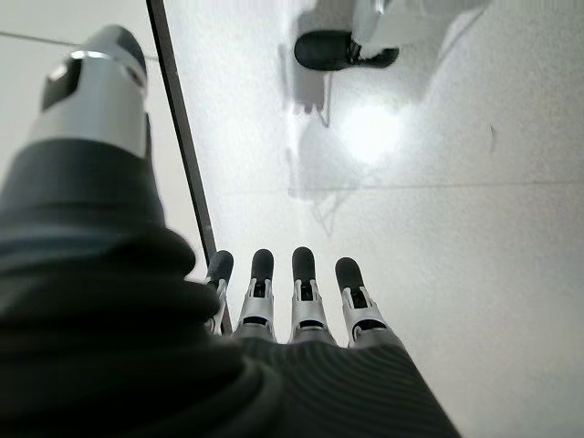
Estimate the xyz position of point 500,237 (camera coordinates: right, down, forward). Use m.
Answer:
(0.417, 0.065, 0.537)

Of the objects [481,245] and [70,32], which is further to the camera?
[481,245]

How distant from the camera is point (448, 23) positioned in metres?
0.447

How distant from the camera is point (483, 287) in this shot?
0.576 m

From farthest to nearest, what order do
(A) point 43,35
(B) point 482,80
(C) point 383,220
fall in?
1. (C) point 383,220
2. (B) point 482,80
3. (A) point 43,35

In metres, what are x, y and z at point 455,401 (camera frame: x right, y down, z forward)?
(0.427, 0.465, 0.685)

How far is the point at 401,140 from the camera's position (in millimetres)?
519

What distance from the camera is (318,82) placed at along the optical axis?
519 millimetres

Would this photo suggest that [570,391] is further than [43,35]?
Yes

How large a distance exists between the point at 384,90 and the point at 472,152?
18.3cm

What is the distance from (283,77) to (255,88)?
0.185ft

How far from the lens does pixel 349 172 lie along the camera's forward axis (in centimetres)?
56.0

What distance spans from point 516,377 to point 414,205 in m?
0.451

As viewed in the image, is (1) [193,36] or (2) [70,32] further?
(1) [193,36]

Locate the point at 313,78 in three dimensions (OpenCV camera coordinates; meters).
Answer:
(0.074, -0.221, 0.519)

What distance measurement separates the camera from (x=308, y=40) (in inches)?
19.04

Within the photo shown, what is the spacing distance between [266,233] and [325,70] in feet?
1.150

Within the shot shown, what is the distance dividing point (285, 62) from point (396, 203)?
0.337 meters

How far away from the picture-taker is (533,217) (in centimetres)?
51.3

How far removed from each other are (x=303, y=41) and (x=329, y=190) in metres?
0.270

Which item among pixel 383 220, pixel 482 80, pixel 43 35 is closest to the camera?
pixel 43 35

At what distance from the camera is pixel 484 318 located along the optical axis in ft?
1.960

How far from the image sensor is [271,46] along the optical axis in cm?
51.8
